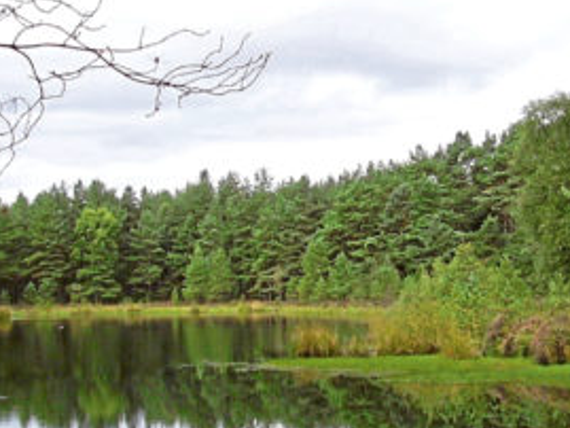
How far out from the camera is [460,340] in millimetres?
19726

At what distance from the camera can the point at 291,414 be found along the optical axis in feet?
46.8

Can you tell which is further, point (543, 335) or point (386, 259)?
point (386, 259)

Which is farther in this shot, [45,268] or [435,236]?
[45,268]

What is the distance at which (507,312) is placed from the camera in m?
21.7

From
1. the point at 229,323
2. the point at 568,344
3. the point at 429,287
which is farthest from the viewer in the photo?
the point at 229,323

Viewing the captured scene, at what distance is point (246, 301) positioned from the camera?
64.3m

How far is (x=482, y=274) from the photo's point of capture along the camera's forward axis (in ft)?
83.9

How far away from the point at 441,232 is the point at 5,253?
31975 millimetres

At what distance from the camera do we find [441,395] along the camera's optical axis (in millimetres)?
15540

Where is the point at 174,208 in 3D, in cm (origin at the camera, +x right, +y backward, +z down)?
(-931, -7770, -44)

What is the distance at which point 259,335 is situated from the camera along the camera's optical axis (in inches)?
1333

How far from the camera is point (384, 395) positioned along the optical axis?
15854 mm

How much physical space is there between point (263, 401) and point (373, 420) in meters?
2.86

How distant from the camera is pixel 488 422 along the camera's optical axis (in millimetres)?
12462

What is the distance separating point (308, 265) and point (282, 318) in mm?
11789

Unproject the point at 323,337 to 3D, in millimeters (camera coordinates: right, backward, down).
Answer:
(977, -22718, 3140)

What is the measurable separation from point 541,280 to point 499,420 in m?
16.0

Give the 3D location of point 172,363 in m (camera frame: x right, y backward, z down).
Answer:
(-2.80, -22.91, 3.76)

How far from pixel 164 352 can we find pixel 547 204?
462 inches

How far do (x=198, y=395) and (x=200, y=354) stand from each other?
8.54m

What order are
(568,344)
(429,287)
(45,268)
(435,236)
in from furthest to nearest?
(45,268) → (435,236) → (429,287) → (568,344)
